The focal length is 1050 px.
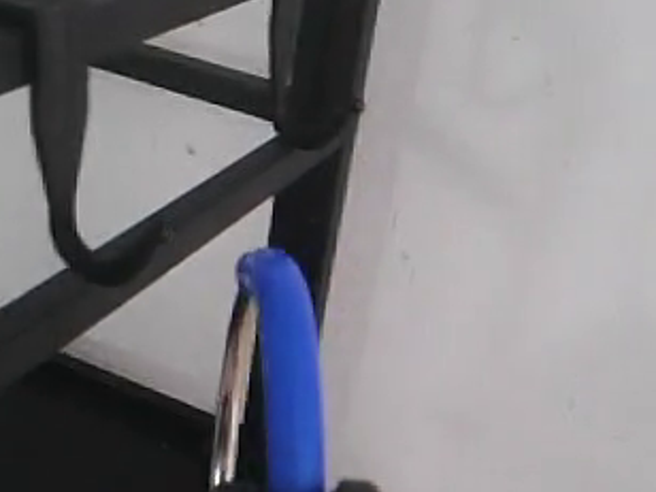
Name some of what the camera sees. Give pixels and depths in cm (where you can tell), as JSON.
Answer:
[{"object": "thin metal ring", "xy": [233, 373]}, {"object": "hook", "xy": [62, 130], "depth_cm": 17.6}]

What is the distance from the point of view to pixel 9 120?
0.413 metres

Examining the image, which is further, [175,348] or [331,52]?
[175,348]

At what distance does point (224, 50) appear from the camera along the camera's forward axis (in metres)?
0.350

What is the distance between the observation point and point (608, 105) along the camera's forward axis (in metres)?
0.318

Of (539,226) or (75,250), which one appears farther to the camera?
(539,226)

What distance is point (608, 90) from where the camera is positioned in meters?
0.316

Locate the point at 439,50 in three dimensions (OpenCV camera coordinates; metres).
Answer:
(0.035, -0.061, 0.333)

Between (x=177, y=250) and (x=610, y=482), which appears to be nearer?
(x=177, y=250)

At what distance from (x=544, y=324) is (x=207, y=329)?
131 mm

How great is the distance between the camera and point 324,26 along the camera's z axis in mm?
298

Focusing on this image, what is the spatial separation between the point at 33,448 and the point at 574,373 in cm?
19.6

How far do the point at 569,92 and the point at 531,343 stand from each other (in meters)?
0.088

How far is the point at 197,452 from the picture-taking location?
38.9 cm

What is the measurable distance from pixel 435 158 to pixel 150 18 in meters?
0.165

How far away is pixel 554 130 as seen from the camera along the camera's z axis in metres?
0.327

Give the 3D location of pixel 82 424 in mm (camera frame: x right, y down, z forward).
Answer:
(-94, 68, 397)

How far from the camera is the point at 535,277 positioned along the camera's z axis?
0.348m
